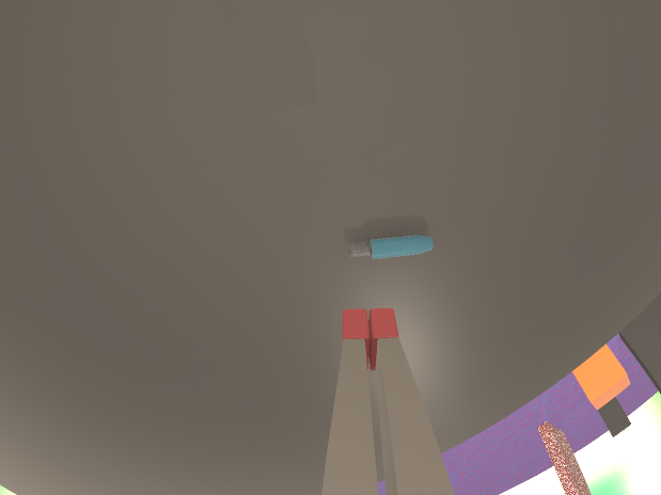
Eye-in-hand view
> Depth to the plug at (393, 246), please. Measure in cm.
17.2 cm
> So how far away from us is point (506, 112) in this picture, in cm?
14.5 cm
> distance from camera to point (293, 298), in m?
0.197 m
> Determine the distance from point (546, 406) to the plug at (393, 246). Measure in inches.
104.5 in
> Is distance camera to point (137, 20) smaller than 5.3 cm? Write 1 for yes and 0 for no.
0
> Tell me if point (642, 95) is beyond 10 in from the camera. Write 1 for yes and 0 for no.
0
